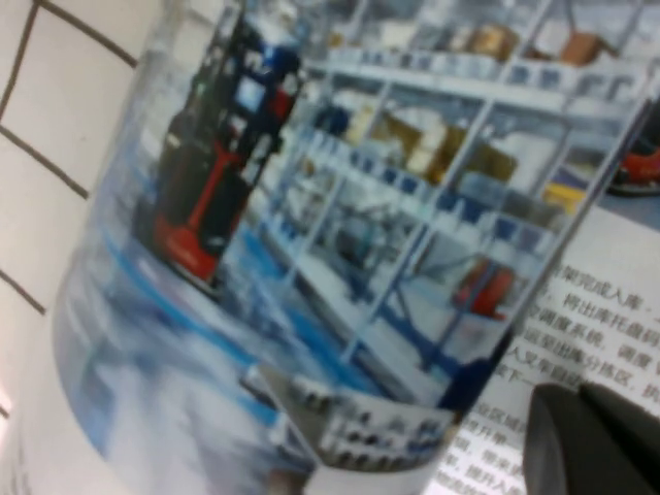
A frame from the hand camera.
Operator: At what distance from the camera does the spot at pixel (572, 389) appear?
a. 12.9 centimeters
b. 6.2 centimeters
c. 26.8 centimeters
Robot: a
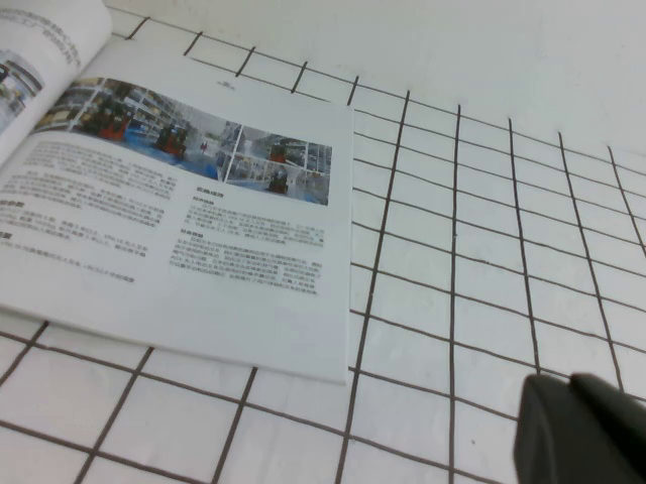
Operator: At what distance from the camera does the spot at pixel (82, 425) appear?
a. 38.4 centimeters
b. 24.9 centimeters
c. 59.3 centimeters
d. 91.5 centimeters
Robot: b
